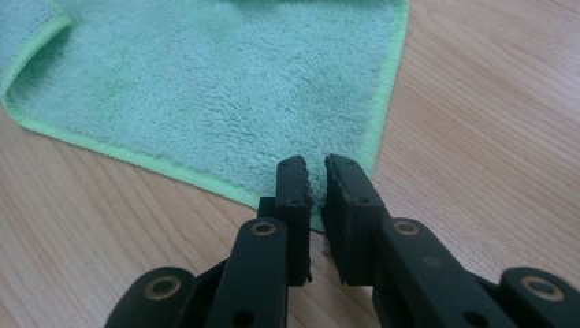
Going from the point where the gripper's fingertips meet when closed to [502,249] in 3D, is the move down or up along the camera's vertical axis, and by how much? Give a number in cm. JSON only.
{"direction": "down", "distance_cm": 2.2}

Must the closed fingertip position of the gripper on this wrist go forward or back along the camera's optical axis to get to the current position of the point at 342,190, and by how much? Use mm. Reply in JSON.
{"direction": "back", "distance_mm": 34}

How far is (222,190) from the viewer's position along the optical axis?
0.105 meters

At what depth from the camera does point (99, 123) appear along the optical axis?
133 mm

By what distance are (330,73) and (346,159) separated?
50 mm

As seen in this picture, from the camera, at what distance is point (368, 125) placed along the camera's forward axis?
110 mm

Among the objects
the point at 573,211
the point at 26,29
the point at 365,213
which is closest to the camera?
the point at 365,213

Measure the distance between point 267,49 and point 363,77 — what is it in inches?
1.93

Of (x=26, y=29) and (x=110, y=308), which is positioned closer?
(x=110, y=308)

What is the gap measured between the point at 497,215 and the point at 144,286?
0.365 ft

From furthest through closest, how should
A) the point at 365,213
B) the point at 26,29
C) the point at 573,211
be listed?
the point at 26,29
the point at 573,211
the point at 365,213

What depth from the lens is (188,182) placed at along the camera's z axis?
11.4 centimetres

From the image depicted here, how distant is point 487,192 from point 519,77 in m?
0.058

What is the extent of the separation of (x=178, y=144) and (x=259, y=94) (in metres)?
0.039

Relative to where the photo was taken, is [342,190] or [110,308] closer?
[342,190]

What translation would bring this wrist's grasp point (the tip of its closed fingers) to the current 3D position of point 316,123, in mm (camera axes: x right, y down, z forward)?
(1, -22, 1)

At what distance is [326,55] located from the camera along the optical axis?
13.4 cm

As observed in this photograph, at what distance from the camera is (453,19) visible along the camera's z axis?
146mm

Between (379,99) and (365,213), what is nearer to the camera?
(365,213)

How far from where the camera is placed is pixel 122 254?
0.374 feet

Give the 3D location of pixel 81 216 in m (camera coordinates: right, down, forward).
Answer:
(-0.087, 0.022, 0.123)

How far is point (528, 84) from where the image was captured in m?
0.125

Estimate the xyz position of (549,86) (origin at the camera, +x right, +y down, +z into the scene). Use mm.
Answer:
(109, -32, 123)

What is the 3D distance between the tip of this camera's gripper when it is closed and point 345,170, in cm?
2.7

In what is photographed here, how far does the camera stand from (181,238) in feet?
0.374

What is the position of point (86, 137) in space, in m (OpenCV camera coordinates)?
(-0.089, -0.012, 0.130)

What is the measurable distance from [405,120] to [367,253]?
2.83 inches
